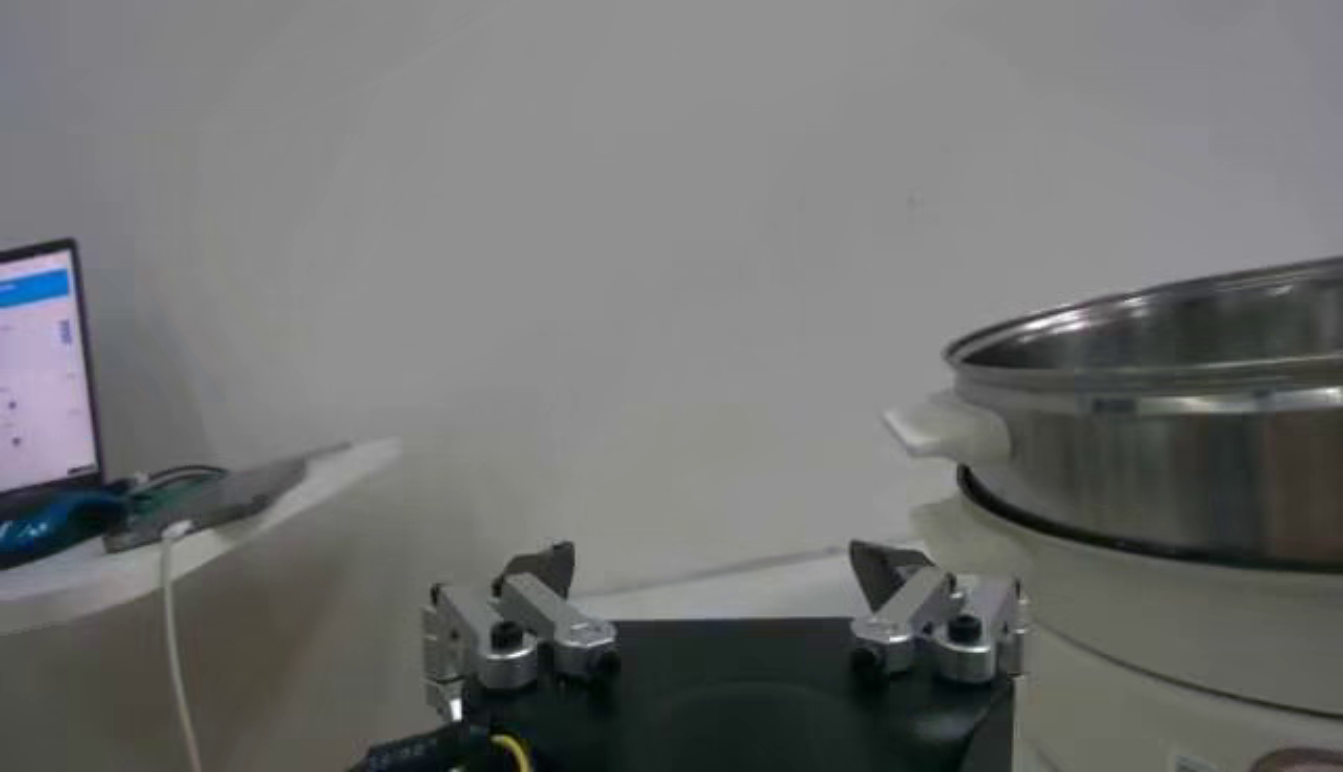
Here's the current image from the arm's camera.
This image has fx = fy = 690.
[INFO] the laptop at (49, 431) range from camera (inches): 25.5
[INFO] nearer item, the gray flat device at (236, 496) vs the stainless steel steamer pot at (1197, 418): stainless steel steamer pot
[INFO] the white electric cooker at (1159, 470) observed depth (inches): 9.8
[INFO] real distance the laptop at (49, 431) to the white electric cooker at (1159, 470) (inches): 34.2
